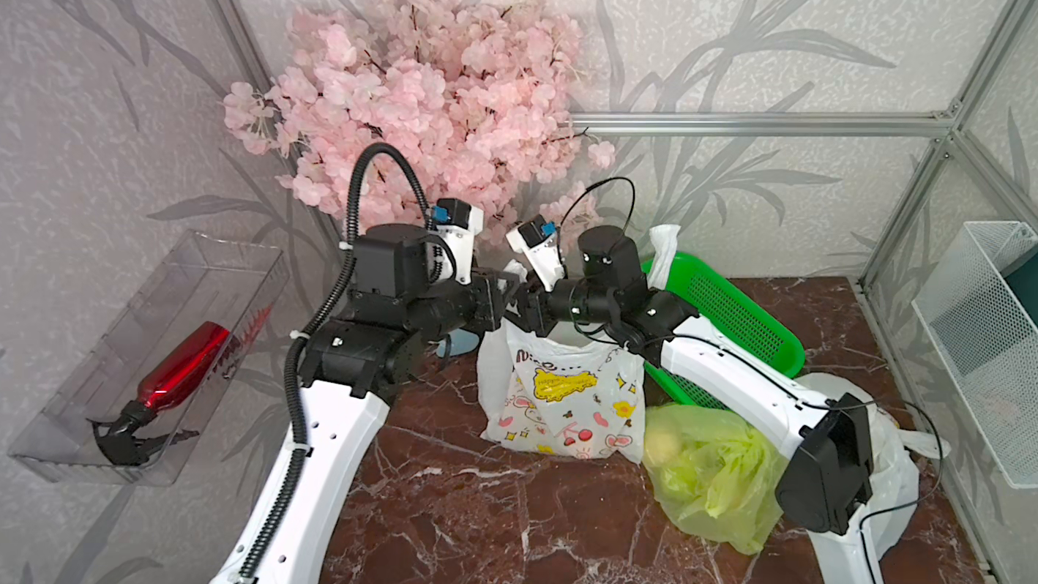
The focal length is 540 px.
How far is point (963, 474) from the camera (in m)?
0.972
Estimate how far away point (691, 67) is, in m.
0.914
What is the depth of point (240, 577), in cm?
38.9
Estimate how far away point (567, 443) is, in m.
0.890
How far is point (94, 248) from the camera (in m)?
0.622
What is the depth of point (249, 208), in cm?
91.0
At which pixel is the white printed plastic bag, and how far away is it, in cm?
(931, 446), 90.4 cm
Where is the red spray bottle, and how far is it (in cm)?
(178, 375), 64.3 cm
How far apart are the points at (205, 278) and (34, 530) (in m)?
0.373
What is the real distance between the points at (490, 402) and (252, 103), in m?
0.529
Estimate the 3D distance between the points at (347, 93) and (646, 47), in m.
0.521
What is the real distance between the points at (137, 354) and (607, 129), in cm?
78.6
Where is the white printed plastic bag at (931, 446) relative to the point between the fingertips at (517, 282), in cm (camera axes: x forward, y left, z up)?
20.9, -66.7, -25.9
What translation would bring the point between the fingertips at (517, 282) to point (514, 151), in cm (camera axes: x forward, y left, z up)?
5.9, 1.2, 18.8
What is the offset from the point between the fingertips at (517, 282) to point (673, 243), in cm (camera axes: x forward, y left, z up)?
6.0, -21.1, 5.9
